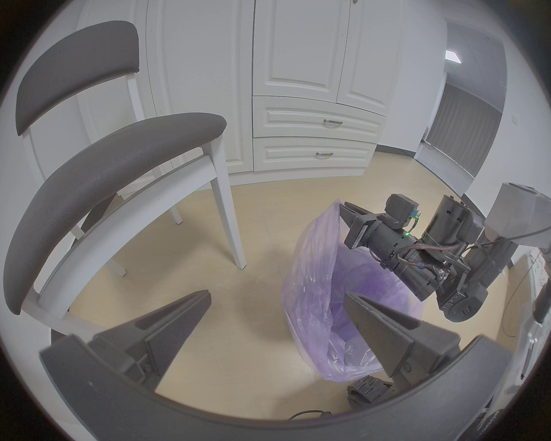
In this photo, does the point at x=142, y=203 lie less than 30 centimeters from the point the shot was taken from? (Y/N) Y.
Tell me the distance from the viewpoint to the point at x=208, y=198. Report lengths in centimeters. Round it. About 73 centimeters from the camera.
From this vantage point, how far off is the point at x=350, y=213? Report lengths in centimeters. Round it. About 23 centimeters.
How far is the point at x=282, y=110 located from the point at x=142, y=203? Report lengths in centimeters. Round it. Straight line: 65 centimeters.
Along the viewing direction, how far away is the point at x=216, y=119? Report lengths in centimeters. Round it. Looks like 17 centimeters.
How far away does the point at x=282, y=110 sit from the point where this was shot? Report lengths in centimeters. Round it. Looks like 55 centimeters.
